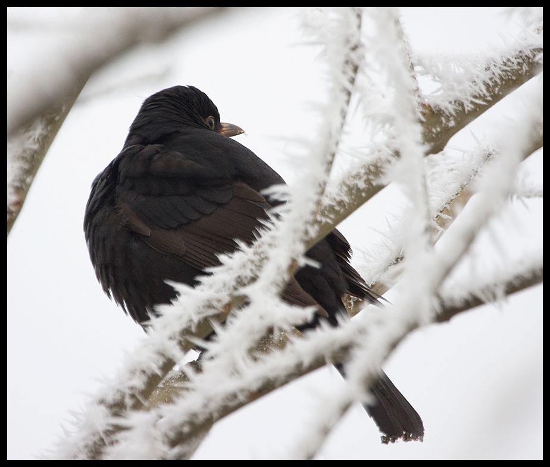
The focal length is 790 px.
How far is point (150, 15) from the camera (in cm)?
17.9
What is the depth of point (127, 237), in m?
0.39
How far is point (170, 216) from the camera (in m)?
0.39
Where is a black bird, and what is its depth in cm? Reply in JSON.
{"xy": [203, 221], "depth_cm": 38.1}
